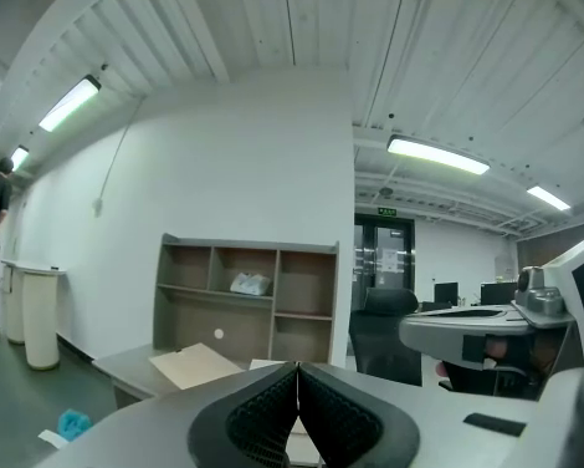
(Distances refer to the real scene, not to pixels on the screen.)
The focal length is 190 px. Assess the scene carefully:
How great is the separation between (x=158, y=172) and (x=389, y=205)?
349.6cm

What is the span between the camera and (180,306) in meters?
0.890

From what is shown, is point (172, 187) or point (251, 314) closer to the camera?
point (251, 314)

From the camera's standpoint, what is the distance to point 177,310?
886 millimetres

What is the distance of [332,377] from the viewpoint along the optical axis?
74 millimetres

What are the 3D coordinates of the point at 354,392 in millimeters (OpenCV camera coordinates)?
(26, 63, 56)

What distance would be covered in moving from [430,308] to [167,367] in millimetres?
3589

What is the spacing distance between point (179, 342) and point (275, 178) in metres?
1.065

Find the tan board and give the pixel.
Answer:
(195, 364)

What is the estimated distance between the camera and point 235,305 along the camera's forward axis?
0.872 metres

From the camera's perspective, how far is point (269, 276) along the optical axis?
899 millimetres

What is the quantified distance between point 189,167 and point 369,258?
10.743 ft

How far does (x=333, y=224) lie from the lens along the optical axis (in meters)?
0.948

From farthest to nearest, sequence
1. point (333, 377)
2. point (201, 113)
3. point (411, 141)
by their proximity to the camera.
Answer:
point (411, 141), point (201, 113), point (333, 377)

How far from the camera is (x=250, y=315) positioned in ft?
2.797

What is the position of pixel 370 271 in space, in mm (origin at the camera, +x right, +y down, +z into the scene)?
(1514, 693, 3365)

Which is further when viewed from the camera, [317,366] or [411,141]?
[411,141]

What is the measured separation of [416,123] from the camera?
175.0cm
